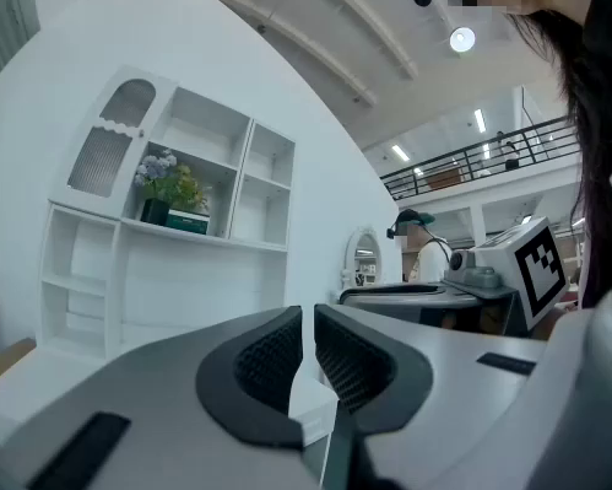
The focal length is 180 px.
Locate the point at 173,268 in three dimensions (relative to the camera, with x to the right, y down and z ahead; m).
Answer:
(-0.620, 0.126, 0.769)

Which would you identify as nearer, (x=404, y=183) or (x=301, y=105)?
(x=301, y=105)

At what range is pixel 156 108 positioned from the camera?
1.629 feet

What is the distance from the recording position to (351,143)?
6.077 feet

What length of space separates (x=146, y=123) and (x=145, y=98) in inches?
5.23

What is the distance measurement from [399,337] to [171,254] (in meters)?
0.964

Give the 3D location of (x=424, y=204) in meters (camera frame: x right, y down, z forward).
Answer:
(2.824, -0.890, 3.885)

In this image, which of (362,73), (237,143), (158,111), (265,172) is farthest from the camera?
(362,73)

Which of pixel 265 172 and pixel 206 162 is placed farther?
pixel 265 172

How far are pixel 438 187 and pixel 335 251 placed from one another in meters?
4.140

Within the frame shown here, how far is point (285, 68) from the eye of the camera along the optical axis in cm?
130.4

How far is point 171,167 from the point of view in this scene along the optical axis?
631 millimetres

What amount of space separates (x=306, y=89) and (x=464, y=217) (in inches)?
184.21

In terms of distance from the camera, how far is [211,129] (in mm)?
852

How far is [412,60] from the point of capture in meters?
3.469

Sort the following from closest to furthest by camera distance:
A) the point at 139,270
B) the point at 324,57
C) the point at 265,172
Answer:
the point at 139,270, the point at 265,172, the point at 324,57

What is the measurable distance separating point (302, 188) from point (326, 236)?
1.364 ft

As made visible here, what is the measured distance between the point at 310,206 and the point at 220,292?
33.43 inches

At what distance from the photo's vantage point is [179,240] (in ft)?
2.596

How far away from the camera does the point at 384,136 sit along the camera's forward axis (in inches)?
194.05

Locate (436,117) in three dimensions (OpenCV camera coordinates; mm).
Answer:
(3823, -3553, 3934)

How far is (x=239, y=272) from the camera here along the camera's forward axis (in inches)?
38.61

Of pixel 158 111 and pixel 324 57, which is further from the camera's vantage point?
pixel 324 57
